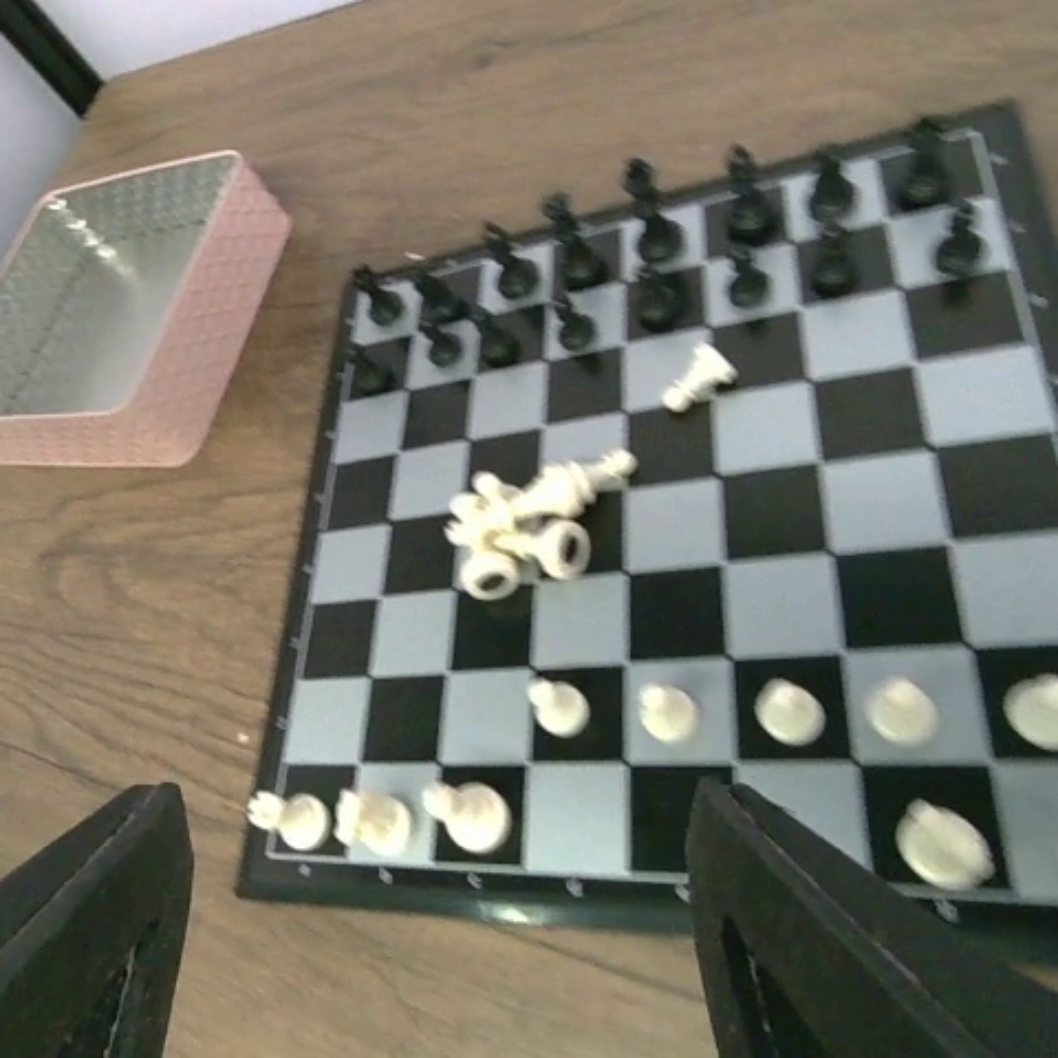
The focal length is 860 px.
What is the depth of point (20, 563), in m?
0.467
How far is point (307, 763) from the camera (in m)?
0.312
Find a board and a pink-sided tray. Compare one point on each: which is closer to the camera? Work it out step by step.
Board: at (900, 501), depth: about 25.9 cm
Pink-sided tray: at (102, 342), depth: about 53.1 cm
Comparison: 25.9 < 53.1
Closer to the camera: board
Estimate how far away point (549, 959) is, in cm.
26.2
